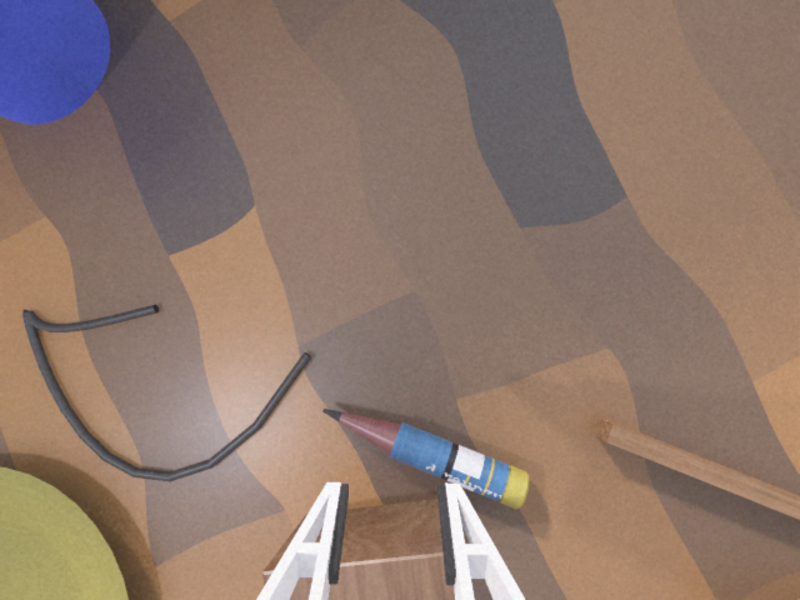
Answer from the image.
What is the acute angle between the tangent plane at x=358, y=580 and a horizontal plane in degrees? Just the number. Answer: 0
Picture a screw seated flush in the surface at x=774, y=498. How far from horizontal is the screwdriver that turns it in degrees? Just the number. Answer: 89
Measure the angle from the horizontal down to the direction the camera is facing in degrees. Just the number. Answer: 83
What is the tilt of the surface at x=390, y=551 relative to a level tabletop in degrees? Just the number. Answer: 89
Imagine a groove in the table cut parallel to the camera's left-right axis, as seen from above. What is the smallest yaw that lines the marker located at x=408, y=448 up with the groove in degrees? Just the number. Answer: 20
